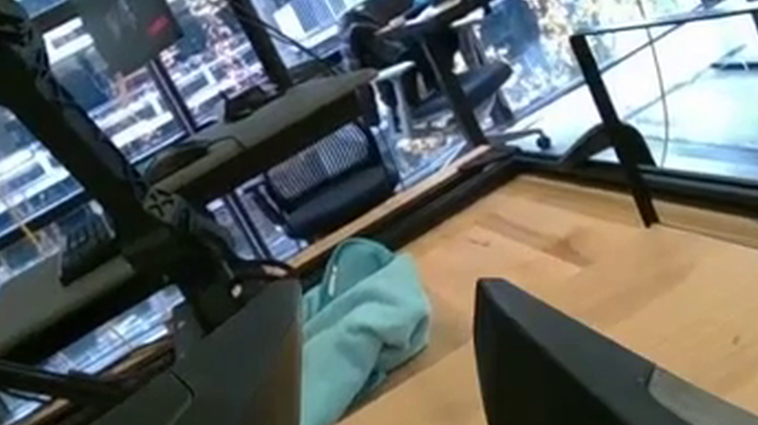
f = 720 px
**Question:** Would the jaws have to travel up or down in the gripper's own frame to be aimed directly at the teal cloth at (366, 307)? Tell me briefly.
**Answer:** Shift down.

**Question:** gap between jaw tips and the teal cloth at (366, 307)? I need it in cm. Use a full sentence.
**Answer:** The gap between the jaw tips and the teal cloth at (366, 307) is about 42.4 cm.

